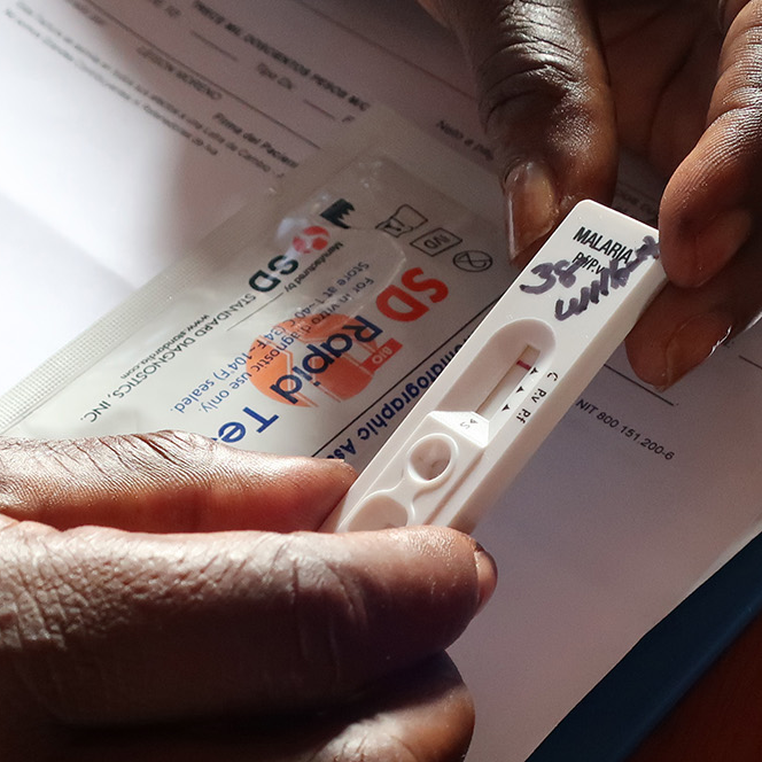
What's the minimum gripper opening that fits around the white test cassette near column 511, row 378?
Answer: Roughly 1.9 centimeters
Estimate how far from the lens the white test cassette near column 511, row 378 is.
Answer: Roughly 22.7 centimeters
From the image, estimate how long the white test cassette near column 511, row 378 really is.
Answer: Roughly 6.4 centimeters
